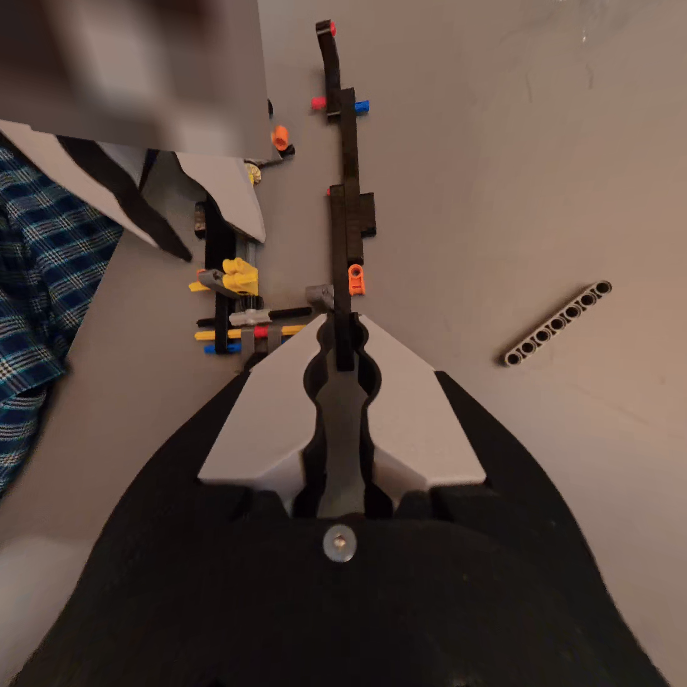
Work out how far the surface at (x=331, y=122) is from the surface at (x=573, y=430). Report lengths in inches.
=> 8.2
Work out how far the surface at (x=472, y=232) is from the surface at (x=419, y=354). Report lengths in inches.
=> 2.7
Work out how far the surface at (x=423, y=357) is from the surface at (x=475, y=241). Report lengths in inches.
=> 2.6
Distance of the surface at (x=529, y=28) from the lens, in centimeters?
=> 15.1
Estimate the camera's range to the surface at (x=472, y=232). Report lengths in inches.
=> 5.8
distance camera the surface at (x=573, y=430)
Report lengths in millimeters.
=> 130
